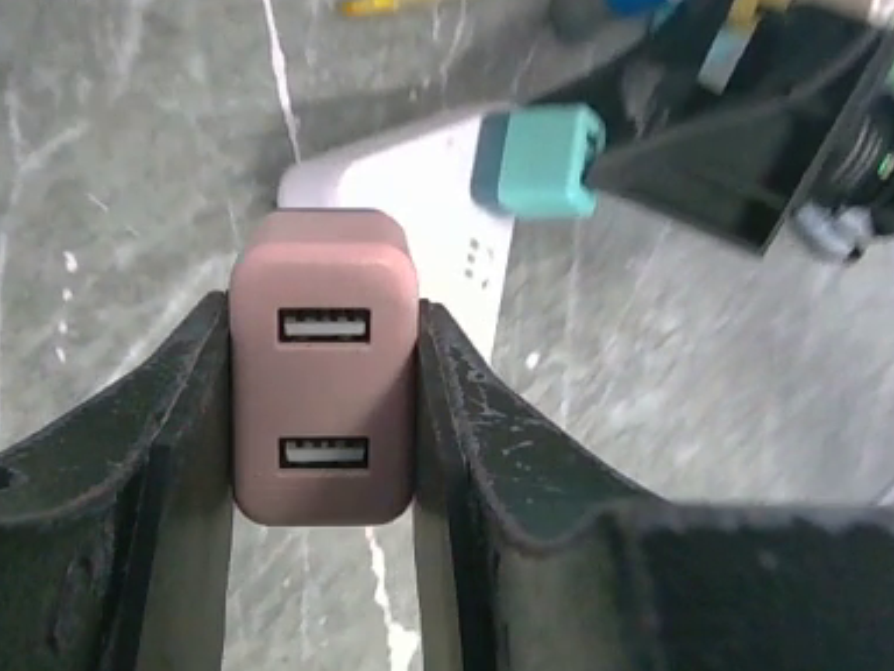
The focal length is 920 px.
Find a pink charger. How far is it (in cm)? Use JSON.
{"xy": [324, 299], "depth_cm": 12.0}
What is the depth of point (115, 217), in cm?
31.5
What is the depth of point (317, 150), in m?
0.373
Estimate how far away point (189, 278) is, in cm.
33.2
